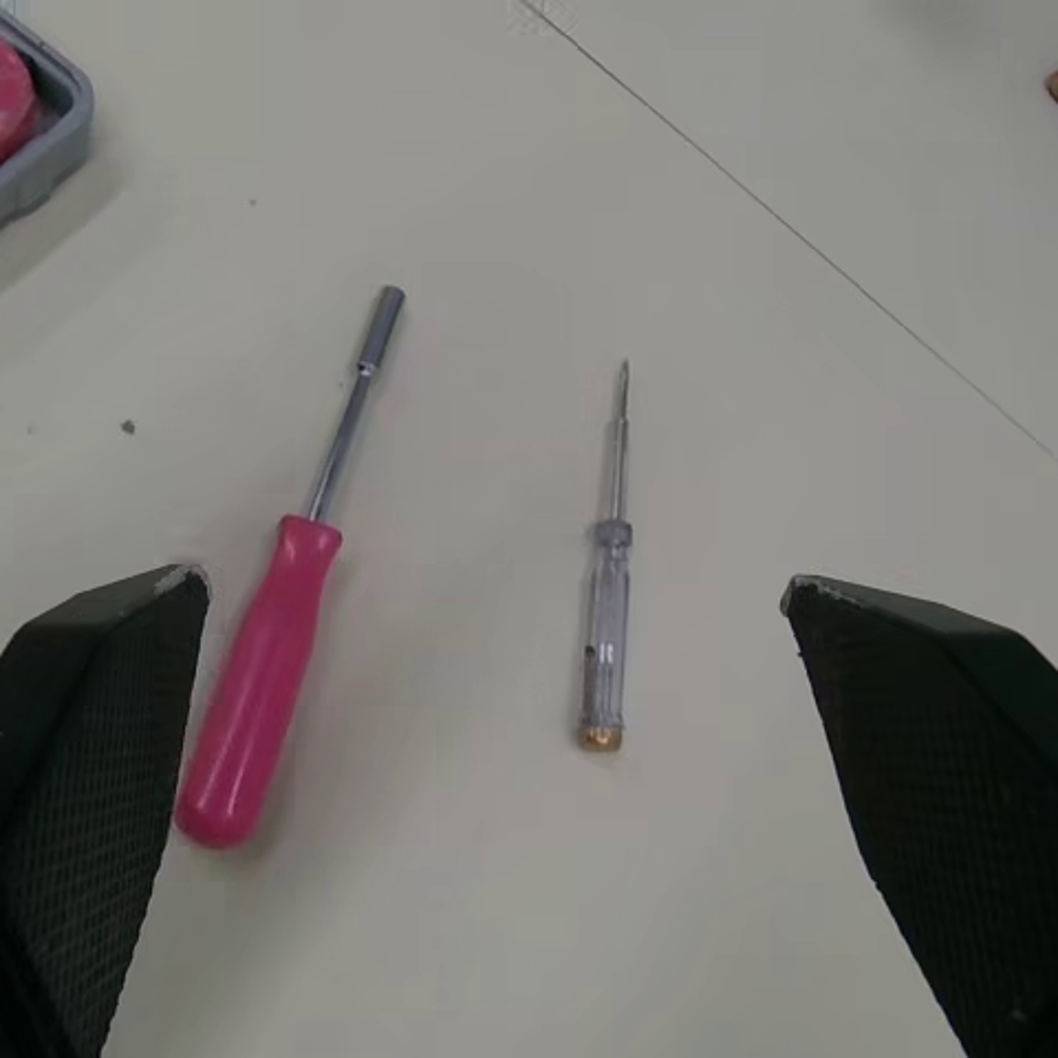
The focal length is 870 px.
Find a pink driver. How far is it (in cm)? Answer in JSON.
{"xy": [258, 684], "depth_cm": 20.9}
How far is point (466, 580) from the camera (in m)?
0.25
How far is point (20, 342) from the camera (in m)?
0.24
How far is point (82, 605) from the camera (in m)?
0.08
